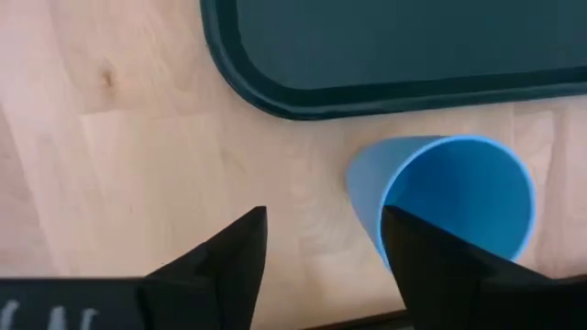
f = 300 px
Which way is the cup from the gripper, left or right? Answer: Right
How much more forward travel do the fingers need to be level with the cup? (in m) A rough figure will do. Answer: 0.10 m
